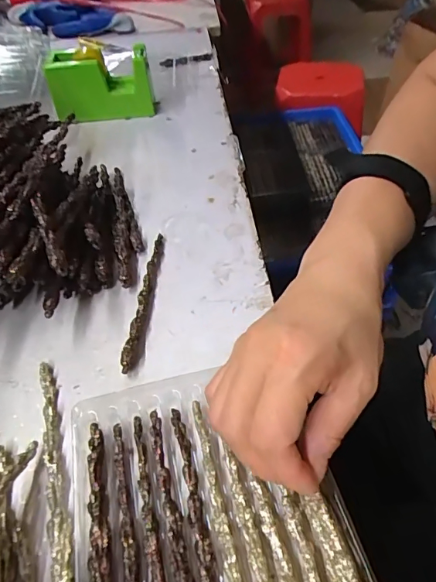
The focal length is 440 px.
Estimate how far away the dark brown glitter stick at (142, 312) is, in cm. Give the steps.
Endpoints: (164, 238), (124, 375)
Real span ≈ 11.7 cm
Span in pixels = sqrt((164 - 124)^2 + (375 - 238)^2) = 143 px
Depth = focal length * real span / span in pixels = 440 * 11.7 / 143 = 36.0 cm
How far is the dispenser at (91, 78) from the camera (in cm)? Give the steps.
Endpoints: (45, 81), (151, 81)
Real span ≈ 14.4 cm
Span in pixels = 151 - 45 = 106 px
Depth = focal length * real span / span in pixels = 440 * 14.4 / 106 = 59.8 cm
